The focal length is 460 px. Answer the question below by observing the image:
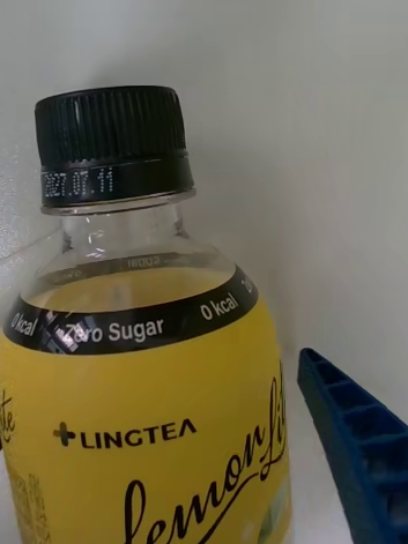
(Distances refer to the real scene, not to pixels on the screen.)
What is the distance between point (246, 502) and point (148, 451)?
0.024 metres

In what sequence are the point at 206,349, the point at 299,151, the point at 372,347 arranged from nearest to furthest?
the point at 206,349, the point at 299,151, the point at 372,347

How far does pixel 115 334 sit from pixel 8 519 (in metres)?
0.107

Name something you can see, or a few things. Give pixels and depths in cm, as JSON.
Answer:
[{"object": "bottle", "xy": [138, 441], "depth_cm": 7.6}]

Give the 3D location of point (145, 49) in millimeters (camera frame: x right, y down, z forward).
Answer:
(-16, -61, 119)

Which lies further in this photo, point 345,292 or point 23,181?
point 345,292

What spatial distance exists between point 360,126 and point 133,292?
0.311 ft

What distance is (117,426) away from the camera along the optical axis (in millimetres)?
75

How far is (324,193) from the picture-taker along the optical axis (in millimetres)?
139

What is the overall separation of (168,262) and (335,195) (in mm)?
75

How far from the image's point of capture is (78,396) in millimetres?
75

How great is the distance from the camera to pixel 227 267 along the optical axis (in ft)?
0.313

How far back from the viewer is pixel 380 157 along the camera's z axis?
0.140 metres

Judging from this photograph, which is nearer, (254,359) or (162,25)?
(254,359)

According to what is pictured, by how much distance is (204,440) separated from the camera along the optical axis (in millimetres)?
79

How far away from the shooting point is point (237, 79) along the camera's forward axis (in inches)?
4.94

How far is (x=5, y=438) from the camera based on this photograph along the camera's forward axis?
0.088m

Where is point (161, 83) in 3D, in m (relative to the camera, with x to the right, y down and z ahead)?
(-0.012, -0.052, 0.122)
